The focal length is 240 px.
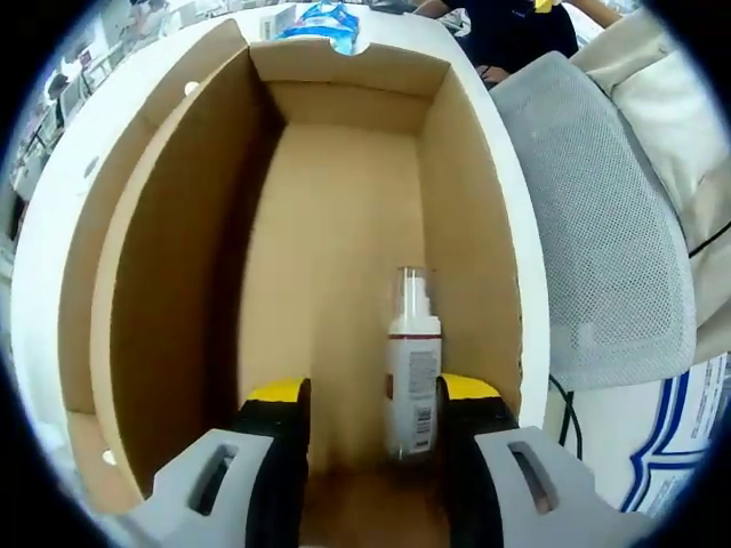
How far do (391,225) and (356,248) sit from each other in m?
0.03

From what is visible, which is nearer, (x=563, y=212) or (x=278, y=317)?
(x=278, y=317)

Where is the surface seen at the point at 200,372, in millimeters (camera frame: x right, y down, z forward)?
(-104, 60, 107)

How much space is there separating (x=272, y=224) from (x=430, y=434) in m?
0.17

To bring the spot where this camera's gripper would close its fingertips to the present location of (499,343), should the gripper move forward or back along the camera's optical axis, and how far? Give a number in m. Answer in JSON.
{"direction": "back", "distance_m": 0.038}

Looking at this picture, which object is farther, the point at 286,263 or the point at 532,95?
the point at 532,95

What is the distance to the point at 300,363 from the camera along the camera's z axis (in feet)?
0.44

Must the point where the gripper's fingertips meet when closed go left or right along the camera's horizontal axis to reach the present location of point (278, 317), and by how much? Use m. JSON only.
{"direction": "left", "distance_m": 0.057}

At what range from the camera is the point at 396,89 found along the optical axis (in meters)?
0.15

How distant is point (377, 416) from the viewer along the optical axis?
134mm

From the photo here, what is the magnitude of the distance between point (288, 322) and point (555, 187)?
1.036 ft

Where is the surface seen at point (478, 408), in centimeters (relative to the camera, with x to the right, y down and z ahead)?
(4.0, 5.2, 7.5)

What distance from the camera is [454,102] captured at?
0.13m

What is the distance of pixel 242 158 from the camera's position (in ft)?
0.48

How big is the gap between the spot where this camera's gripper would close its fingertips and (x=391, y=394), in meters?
0.02

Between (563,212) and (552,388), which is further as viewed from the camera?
(563,212)

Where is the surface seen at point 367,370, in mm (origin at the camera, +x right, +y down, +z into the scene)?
(-4, 61, 141)

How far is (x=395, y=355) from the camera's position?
12.5 cm

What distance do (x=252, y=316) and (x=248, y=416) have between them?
3.19 inches

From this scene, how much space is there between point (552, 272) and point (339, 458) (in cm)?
26.0

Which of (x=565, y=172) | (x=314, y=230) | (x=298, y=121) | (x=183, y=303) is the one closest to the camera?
(x=183, y=303)

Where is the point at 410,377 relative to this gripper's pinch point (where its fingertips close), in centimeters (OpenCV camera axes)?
(2.2, 0.6, -0.5)

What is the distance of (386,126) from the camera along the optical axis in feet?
0.64

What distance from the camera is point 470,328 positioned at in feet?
0.36

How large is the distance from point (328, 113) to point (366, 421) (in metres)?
0.24

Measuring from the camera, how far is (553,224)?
0.715ft

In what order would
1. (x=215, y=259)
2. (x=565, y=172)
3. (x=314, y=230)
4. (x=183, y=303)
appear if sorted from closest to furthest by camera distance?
(x=183, y=303) → (x=215, y=259) → (x=314, y=230) → (x=565, y=172)
